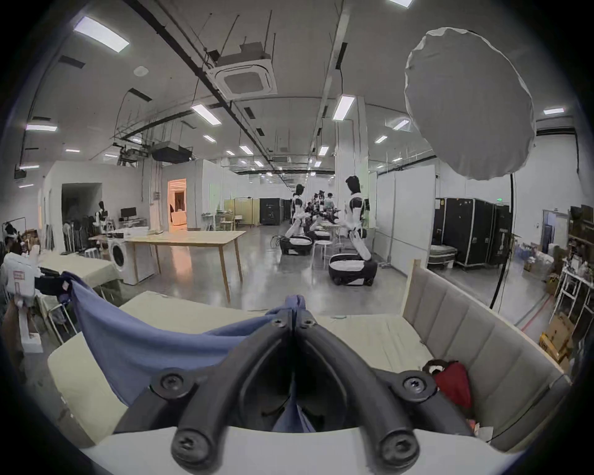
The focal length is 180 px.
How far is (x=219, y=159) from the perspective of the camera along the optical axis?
23.653ft

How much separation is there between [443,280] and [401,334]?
378 mm

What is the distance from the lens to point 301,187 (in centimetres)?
382.6

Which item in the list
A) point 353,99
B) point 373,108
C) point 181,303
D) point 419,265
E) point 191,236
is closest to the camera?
point 419,265

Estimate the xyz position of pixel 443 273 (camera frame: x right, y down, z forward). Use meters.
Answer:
(2.849, 0.692, 2.614)

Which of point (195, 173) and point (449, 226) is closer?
point (449, 226)

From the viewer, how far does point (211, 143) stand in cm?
670.7

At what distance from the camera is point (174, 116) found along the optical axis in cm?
314.4

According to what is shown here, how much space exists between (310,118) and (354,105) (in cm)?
191.5

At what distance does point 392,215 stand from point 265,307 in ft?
8.882

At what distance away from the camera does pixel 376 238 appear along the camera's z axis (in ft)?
11.910

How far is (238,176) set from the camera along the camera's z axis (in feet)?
23.993

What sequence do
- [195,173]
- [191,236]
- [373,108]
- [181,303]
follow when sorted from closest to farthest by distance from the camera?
1. [181,303]
2. [191,236]
3. [373,108]
4. [195,173]

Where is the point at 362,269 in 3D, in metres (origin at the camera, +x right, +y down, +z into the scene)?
(0.893, 0.441, 2.290)

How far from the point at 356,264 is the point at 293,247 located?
170.7cm

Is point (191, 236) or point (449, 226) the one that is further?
point (449, 226)

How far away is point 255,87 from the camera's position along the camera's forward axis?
7.577 feet

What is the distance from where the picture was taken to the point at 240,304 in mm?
1914

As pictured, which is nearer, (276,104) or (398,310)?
(398,310)

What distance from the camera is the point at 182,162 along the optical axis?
6.060 meters

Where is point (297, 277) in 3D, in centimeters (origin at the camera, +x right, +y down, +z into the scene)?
(0.9, 63.2, 276.9)

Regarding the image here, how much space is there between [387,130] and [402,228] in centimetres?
567.3

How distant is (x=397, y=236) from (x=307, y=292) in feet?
6.229
